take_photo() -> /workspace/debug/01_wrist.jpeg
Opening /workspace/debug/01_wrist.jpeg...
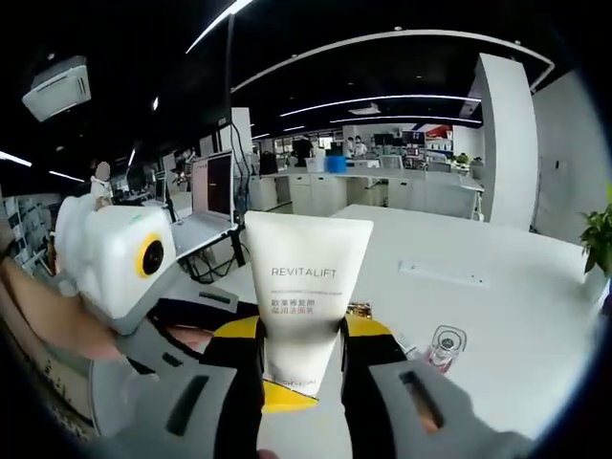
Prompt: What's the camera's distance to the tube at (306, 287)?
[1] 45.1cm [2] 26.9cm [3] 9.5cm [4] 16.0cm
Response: [3]

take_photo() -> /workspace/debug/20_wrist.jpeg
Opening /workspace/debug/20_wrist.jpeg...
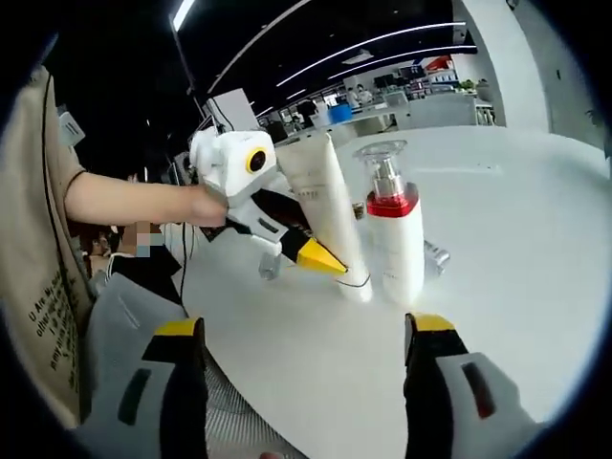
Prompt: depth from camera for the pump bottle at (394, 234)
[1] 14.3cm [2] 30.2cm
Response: [1]

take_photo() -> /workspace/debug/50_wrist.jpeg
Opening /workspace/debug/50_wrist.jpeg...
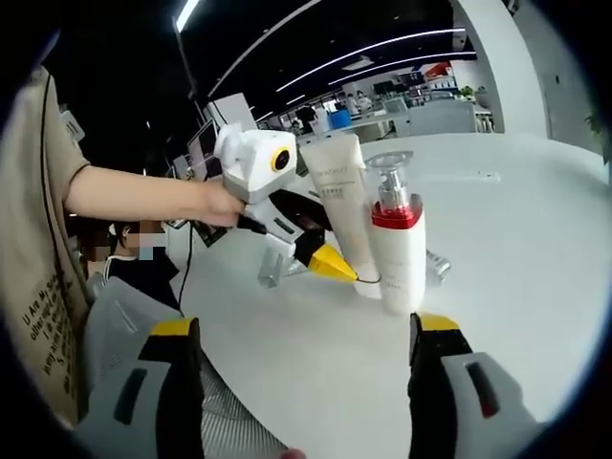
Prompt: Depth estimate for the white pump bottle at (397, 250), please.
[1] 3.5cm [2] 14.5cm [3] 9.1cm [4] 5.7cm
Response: [2]

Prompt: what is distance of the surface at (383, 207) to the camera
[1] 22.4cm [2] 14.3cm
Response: [2]

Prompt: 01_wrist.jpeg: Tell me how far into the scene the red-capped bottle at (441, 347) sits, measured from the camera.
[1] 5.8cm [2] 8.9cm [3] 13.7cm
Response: [3]

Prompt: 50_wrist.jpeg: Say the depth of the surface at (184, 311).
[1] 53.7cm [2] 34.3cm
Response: [2]

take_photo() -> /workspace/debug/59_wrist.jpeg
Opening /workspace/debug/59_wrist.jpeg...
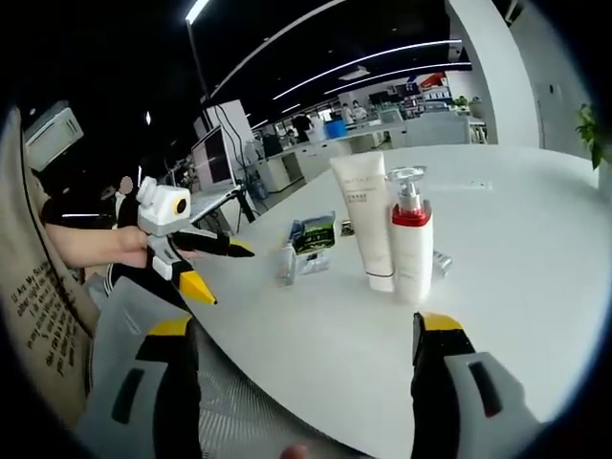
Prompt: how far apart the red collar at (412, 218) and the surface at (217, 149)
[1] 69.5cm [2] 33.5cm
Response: [1]

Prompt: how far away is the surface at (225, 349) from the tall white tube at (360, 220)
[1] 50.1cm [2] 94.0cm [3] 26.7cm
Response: [3]

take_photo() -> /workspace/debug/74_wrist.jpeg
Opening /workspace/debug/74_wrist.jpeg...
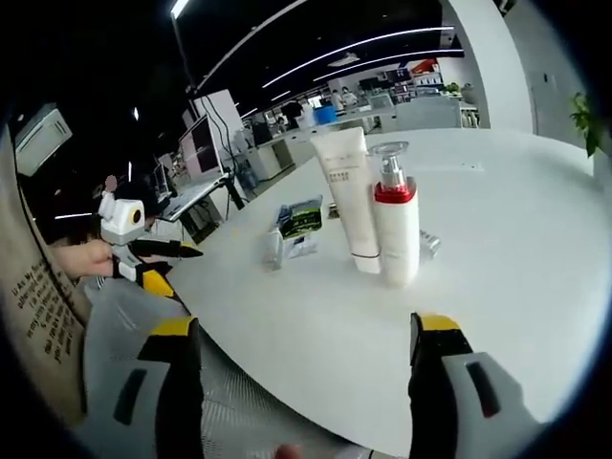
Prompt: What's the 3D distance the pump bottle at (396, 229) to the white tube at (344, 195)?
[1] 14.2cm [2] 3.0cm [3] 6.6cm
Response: [3]

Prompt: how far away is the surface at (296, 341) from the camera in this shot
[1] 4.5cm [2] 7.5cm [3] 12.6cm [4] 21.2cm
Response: [4]

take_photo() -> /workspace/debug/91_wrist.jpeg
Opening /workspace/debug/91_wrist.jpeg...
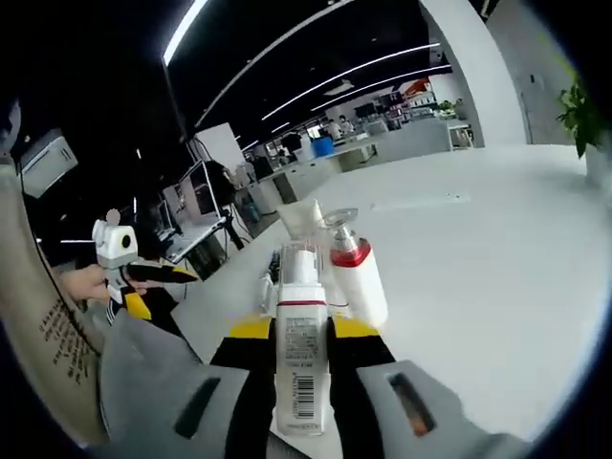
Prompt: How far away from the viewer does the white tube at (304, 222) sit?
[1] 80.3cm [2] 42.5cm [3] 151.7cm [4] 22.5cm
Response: [4]

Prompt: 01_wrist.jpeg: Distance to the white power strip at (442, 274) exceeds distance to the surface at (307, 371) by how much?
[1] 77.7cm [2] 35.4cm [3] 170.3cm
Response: [2]

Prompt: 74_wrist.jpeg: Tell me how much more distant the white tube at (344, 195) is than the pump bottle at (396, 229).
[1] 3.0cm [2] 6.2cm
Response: [1]

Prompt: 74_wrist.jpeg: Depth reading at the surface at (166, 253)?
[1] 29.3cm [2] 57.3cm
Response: [1]

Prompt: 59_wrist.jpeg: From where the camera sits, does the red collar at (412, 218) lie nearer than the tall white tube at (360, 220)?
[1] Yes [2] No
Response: [1]

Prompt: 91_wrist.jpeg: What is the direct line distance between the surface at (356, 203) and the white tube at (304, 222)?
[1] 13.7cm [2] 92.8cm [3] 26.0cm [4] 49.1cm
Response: [4]

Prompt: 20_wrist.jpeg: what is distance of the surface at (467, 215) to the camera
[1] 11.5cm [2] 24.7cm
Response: [2]

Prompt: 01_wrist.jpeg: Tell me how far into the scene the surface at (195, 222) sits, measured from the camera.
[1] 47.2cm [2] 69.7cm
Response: [2]

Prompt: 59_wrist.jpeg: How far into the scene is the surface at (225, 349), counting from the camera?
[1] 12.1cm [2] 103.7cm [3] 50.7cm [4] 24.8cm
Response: [4]

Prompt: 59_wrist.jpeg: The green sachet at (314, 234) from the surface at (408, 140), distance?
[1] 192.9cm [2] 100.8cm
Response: [2]

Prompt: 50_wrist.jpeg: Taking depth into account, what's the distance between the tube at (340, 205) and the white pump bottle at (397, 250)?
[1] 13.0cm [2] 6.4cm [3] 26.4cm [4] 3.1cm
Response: [2]

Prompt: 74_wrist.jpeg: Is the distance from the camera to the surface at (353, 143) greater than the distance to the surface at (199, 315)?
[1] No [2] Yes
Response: [1]

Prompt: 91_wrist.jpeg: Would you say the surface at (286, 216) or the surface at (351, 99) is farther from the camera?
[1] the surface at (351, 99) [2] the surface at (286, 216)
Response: [1]

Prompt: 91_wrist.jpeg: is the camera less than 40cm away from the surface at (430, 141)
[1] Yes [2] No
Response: [2]

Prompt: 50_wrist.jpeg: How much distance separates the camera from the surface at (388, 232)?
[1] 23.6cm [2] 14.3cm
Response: [2]

